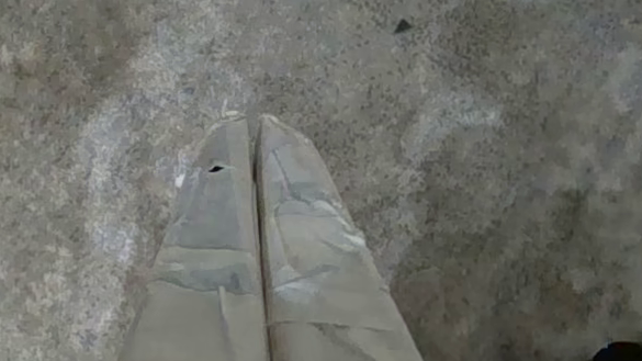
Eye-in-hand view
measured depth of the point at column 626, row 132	635 mm
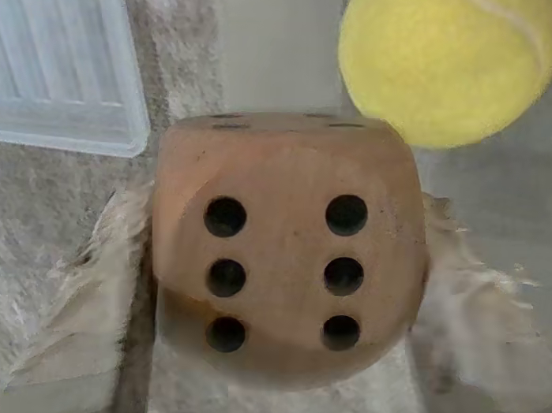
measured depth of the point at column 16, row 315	517 mm
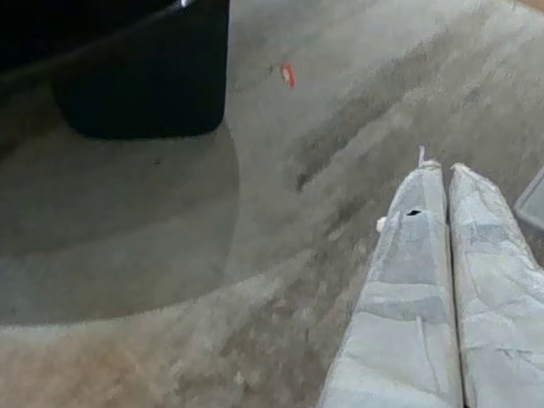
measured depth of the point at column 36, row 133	1107 mm
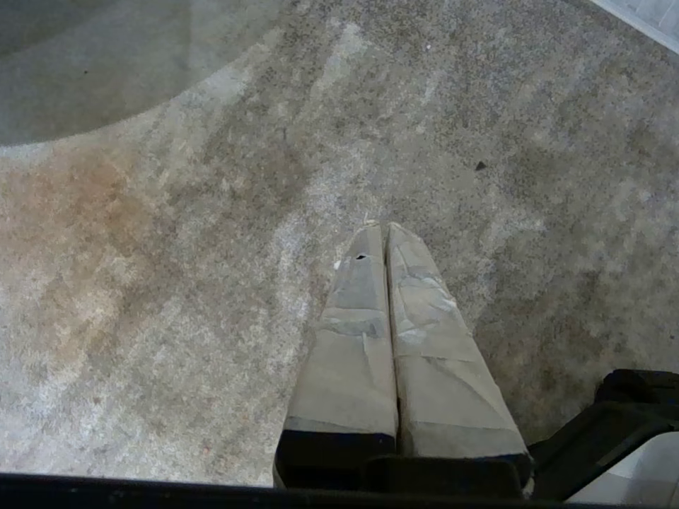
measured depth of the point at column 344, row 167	586 mm
